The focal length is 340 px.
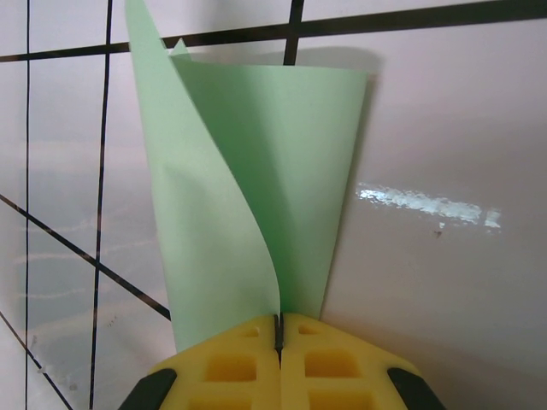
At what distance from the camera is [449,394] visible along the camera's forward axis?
0.070 meters

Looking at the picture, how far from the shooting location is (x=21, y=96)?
216mm

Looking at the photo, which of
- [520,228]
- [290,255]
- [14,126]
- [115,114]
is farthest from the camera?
[14,126]

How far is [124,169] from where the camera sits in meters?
0.144

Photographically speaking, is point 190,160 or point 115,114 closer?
point 190,160

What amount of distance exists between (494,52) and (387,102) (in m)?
0.021

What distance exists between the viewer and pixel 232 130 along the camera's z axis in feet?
0.289

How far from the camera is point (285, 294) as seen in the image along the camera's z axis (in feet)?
0.289

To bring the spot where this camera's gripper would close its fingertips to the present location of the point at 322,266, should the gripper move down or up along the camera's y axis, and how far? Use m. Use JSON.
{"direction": "up", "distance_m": 0.020}

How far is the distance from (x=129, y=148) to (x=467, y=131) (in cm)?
12.3

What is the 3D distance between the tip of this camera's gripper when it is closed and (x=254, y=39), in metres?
0.083

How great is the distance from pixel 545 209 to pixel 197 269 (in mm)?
81

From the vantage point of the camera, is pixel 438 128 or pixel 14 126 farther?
pixel 14 126

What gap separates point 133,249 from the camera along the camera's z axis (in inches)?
5.63

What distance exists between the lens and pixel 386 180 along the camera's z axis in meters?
0.075

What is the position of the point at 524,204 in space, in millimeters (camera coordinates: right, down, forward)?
(45, -1, 60)

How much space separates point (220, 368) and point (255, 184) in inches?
1.73

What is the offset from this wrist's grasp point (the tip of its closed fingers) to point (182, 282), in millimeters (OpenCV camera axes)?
(-29, -12, 7)

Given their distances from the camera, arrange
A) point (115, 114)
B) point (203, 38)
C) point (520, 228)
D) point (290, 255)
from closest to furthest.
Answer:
1. point (520, 228)
2. point (290, 255)
3. point (203, 38)
4. point (115, 114)

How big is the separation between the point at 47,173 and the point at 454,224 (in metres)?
0.214

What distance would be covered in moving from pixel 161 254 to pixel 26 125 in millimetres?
180

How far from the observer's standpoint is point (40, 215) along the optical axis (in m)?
0.209

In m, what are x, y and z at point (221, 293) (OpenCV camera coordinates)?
(-0.015, 0.024, 0.095)

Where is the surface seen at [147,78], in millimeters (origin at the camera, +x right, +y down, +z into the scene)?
(-33, -34, 87)

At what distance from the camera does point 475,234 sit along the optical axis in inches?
2.58

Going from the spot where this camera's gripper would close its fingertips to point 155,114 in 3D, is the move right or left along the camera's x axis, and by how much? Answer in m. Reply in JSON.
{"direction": "left", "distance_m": 0.033}

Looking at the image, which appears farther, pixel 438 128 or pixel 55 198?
pixel 55 198
